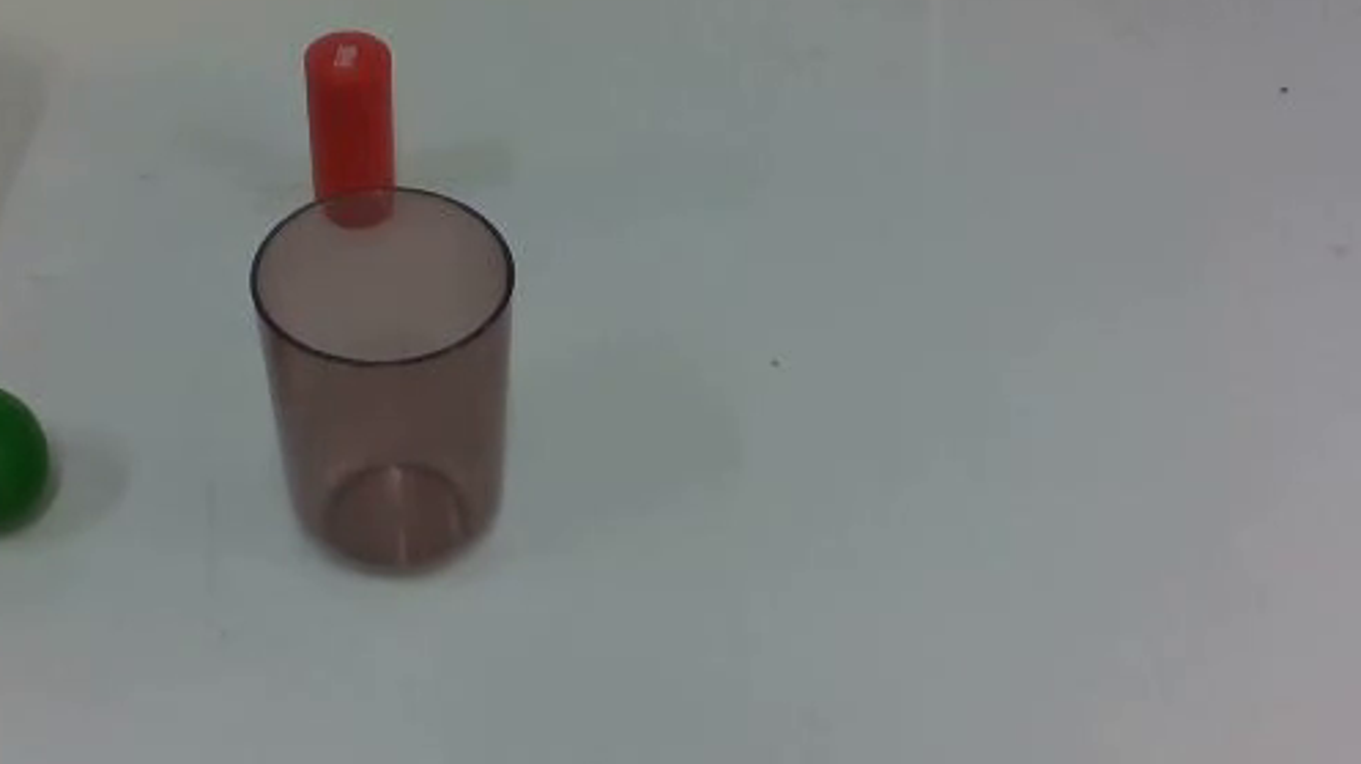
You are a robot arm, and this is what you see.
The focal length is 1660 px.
Q1. Moving the red cylinder at (349, 121) which way, left or right, would make it less off-centre in the picture?
A1. right

Q2. In a top-bottom mirrored copy of this photo, which side shows the red cylinder at (349, 121), right or left?
A2. left

